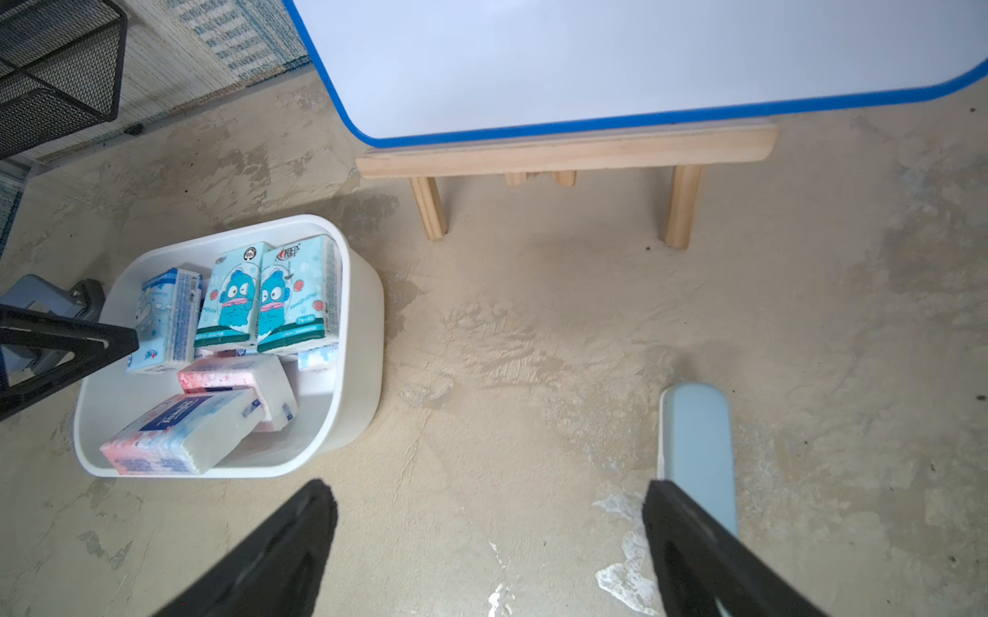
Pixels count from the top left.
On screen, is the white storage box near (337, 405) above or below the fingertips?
above

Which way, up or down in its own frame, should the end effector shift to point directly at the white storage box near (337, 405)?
down

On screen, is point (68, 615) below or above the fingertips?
below

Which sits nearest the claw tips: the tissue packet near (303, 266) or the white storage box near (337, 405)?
the white storage box

